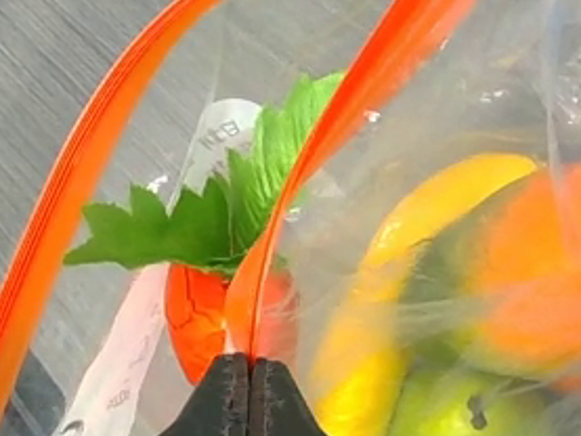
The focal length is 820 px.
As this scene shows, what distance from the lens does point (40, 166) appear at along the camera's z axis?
49.7 centimetres

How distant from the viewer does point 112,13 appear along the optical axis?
1.602 feet

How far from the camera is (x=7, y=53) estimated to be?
0.53 meters

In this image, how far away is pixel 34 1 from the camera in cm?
52.1

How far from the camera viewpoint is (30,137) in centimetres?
50.5

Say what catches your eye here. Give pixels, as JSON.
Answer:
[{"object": "zipper", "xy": [133, 91]}]

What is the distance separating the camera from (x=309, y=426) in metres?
0.10
